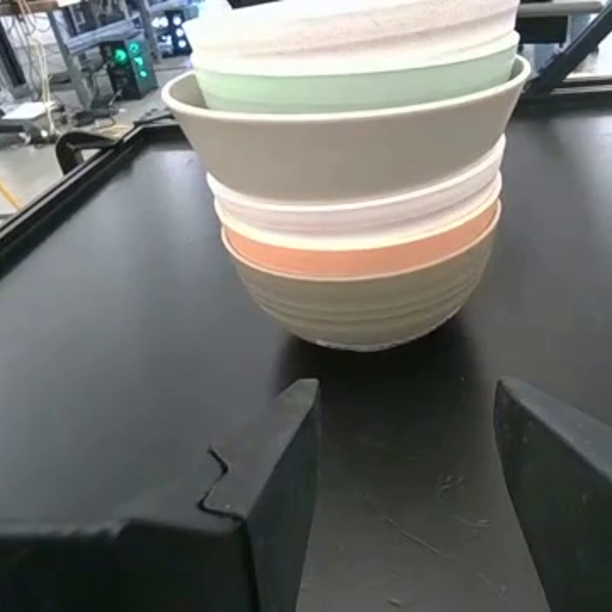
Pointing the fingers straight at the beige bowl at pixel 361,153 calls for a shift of 10mm to the left and 40mm up.
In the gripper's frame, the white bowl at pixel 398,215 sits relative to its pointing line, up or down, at 14mm up.
